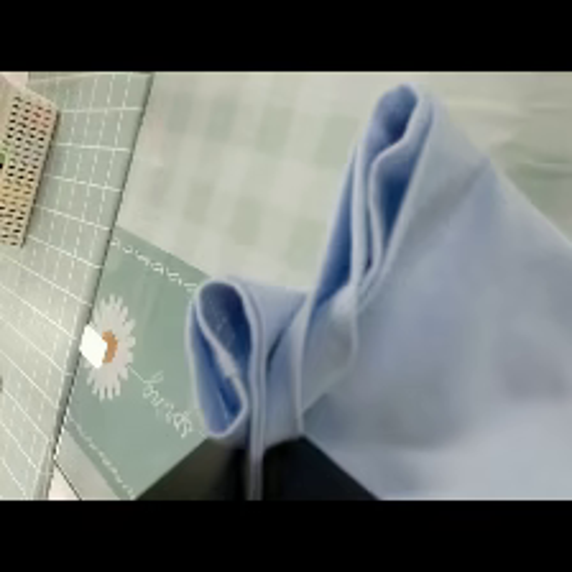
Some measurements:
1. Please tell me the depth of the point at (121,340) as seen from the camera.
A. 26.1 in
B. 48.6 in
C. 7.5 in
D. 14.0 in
A. 26.1 in
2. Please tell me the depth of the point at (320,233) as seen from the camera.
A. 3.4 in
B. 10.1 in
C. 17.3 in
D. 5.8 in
C. 17.3 in
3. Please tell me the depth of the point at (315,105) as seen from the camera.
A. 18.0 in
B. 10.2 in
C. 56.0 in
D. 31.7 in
A. 18.0 in
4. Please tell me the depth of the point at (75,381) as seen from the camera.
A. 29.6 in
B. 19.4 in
A. 29.6 in
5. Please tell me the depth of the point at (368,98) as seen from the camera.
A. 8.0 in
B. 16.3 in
B. 16.3 in
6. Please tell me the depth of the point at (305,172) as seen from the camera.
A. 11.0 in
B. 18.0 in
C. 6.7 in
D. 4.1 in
B. 18.0 in
